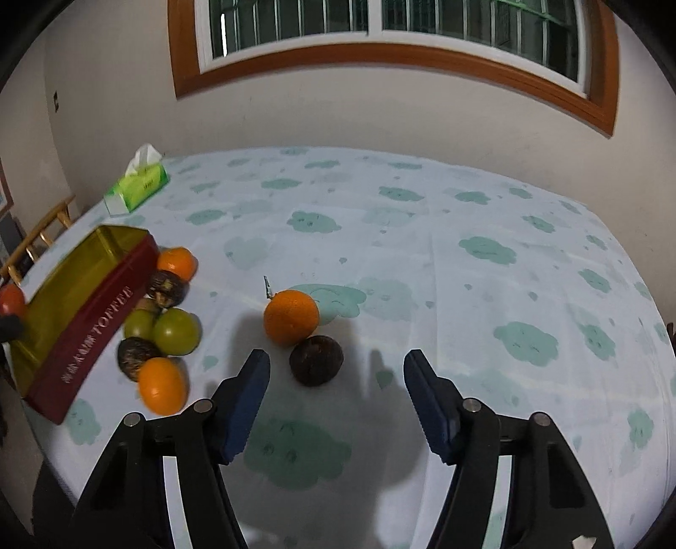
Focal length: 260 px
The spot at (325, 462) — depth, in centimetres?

Approximately 12.6 centimetres.

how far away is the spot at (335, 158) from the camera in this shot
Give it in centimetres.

About 46.9 centimetres from the camera.

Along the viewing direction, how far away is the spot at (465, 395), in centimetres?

It's 14.9 centimetres away.

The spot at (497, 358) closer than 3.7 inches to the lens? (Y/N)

N

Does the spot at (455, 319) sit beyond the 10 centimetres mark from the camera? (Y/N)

Y

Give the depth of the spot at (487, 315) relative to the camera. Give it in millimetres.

It's roughly 195 millimetres from the lens.

